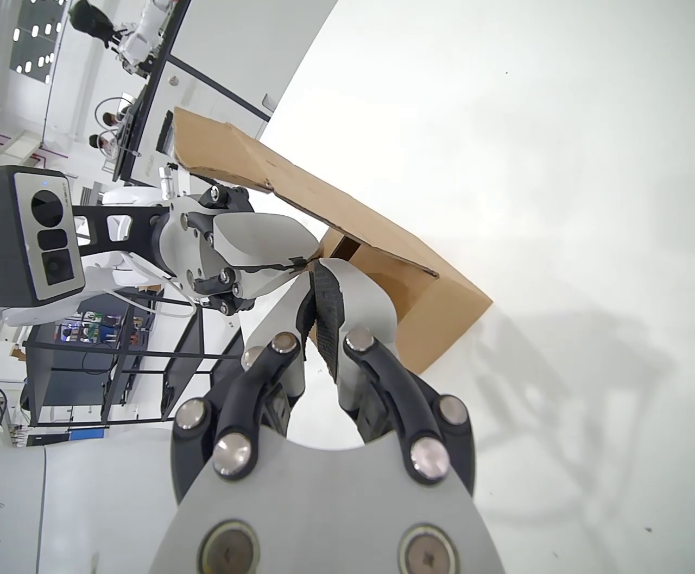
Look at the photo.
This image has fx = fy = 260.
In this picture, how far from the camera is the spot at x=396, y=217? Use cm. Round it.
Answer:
24 cm
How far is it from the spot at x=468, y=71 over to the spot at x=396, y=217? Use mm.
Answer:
139 mm
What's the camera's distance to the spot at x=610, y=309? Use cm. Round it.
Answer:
12 cm
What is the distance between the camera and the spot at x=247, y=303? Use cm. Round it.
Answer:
18 cm
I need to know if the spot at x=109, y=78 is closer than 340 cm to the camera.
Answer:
No
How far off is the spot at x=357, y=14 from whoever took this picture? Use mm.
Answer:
376 mm
